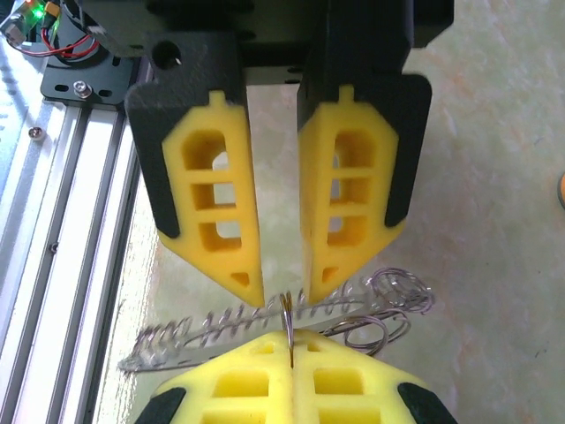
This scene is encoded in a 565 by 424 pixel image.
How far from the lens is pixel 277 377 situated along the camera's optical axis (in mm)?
67

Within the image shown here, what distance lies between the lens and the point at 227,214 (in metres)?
0.09

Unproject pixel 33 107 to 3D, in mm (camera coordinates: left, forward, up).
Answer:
(208, 282, 87)

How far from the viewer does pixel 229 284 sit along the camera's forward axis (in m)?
0.10

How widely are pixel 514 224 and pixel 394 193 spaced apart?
0.895ft

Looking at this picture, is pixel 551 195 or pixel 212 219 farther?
pixel 551 195

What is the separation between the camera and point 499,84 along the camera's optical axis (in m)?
0.34

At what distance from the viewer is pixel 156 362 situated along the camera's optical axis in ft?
0.80

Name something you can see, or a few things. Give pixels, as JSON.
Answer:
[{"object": "keyring", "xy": [288, 320]}]

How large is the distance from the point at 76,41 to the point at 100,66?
3.0cm

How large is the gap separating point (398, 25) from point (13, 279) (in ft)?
0.98

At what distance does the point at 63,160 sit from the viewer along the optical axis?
0.27m

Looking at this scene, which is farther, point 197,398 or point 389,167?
point 389,167

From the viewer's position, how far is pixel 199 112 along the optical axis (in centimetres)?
7.8

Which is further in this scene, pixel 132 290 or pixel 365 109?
pixel 132 290

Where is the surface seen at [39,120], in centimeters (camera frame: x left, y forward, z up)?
(20.2, 27.9, 7.6)

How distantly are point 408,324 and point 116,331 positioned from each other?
22.0 centimetres

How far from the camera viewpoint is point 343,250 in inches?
3.83
